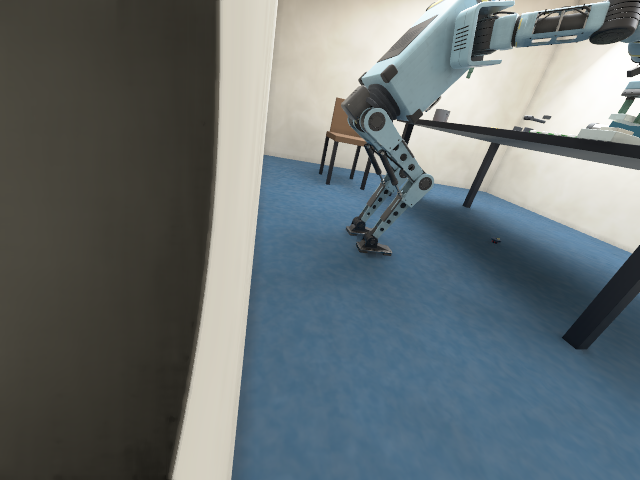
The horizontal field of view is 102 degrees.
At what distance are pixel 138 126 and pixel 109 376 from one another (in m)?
0.165

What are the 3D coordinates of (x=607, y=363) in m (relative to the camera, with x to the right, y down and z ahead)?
(1.098, 0.472, 0.986)

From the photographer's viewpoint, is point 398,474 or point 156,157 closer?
point 156,157

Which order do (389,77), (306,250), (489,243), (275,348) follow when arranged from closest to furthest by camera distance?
(275,348) < (389,77) < (306,250) < (489,243)

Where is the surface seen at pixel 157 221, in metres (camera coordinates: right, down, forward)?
(-0.140, -0.016, 0.222)

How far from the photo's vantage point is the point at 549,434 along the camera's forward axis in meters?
0.683

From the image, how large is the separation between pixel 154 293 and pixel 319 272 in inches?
37.19

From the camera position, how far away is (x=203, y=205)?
40.1 centimetres

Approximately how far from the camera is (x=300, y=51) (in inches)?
116.07

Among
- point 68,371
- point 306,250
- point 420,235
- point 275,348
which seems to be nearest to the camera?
point 68,371

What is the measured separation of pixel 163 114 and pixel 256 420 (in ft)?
2.048

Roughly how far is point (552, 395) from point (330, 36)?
140.26 inches

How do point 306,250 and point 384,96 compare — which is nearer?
point 384,96

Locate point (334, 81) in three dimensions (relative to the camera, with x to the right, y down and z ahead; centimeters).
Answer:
(17.7, -193.1, 314.6)

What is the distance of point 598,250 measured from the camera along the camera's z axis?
239.9 cm

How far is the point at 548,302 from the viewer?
1.324 m

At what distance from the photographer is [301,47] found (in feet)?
9.621

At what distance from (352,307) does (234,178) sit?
39.47 inches

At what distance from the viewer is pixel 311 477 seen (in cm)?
50.7

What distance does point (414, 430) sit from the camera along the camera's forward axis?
24.60 inches

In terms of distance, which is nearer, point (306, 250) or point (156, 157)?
point (156, 157)

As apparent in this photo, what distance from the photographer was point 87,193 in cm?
12.9

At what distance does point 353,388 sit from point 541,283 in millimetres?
1467
